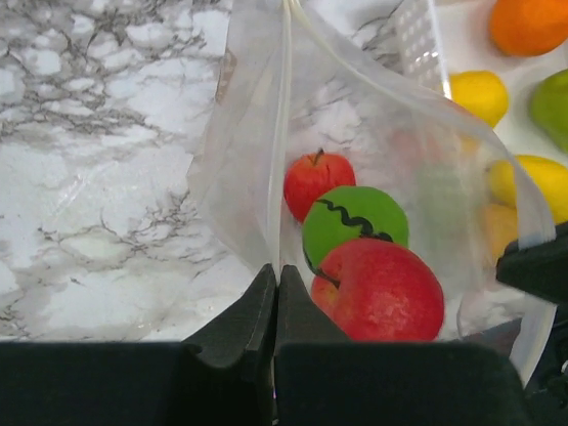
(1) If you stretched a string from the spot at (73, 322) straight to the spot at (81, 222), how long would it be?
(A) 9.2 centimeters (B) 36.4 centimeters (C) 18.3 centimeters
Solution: A
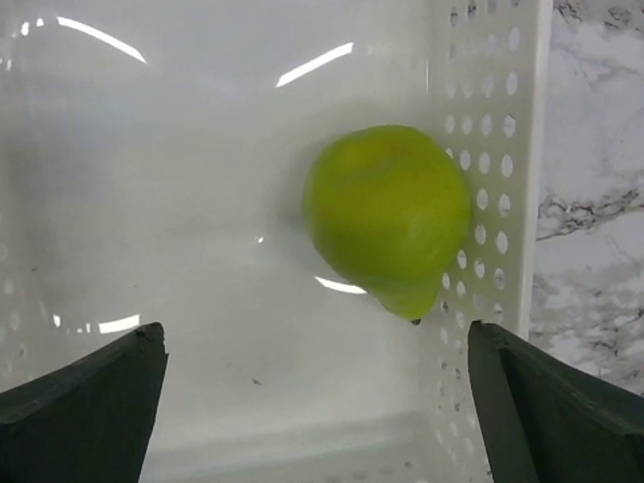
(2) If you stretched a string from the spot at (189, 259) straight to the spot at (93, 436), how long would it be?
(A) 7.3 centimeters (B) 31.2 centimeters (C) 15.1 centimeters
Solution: C
